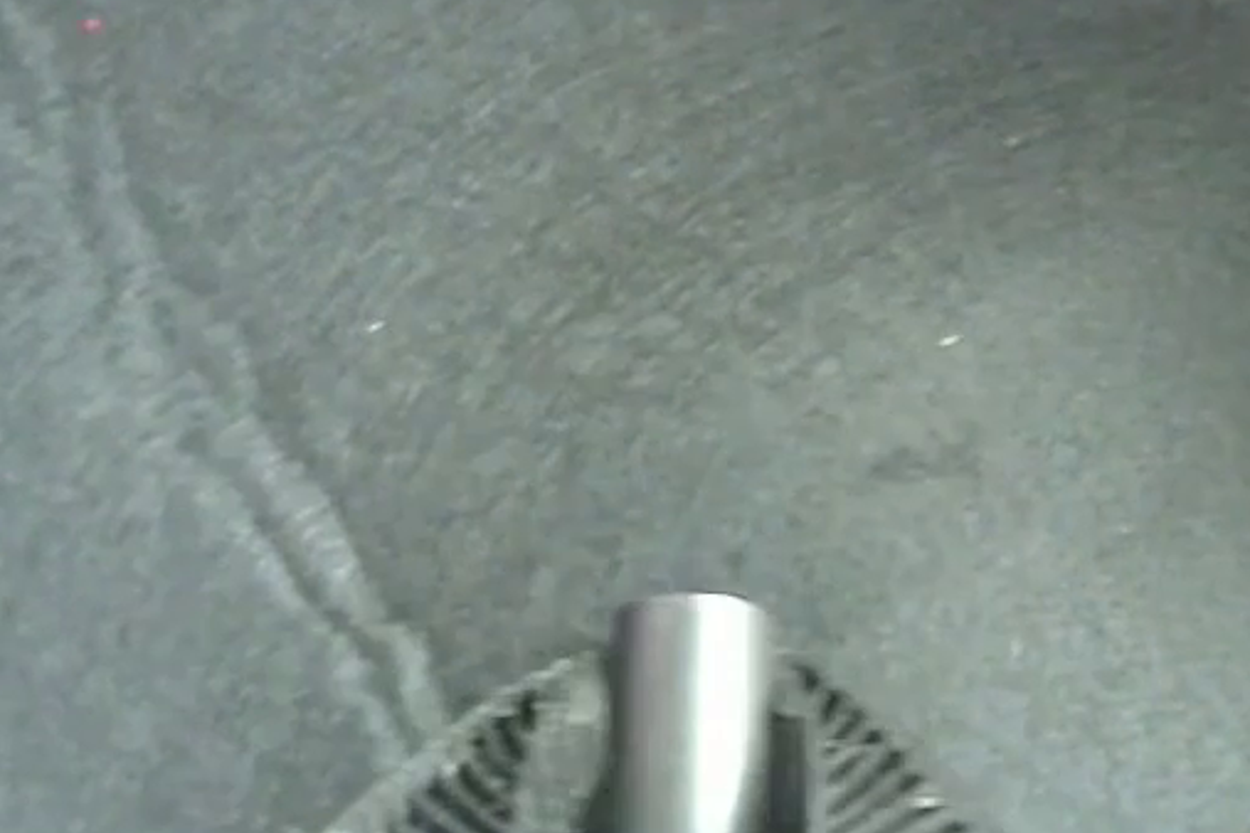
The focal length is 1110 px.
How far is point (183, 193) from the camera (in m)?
0.136
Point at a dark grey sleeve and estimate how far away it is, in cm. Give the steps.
Pixel: (689, 804)
Endpoints: (611, 775), (764, 776)
Apparent span = sqrt((764 - 611)^2 + (776 - 775)^2) = 153 px
Real span ≈ 1.5 cm
Depth = focal length * real span / apparent span = 1110 * 1.5 / 153 = 10.9 cm
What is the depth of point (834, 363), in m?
0.135
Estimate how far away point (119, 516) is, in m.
0.121
